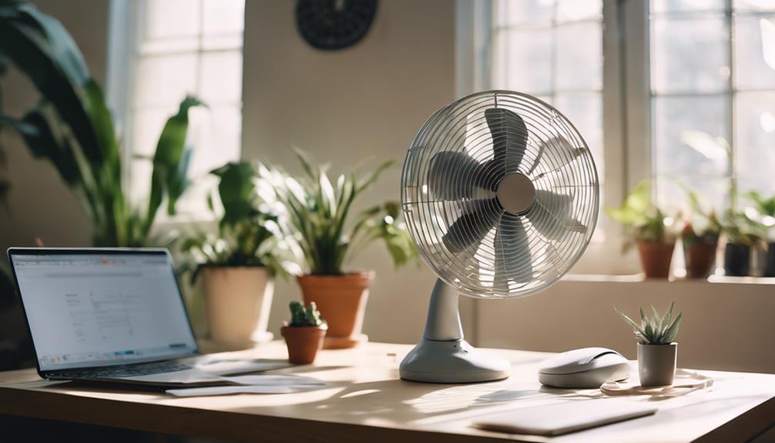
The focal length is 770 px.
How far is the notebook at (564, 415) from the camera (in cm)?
100.1
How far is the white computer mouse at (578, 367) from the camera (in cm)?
135.3
